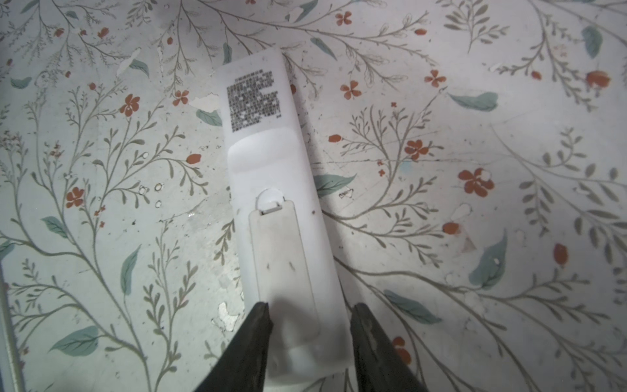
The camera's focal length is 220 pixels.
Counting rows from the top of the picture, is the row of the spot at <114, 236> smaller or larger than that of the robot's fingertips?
Smaller.
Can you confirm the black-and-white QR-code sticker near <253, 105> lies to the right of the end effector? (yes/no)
No.
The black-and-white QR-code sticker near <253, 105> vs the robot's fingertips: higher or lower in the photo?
Higher.
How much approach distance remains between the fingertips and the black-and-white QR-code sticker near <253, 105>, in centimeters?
8.3
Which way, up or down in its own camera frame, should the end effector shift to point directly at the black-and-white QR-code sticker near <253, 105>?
up
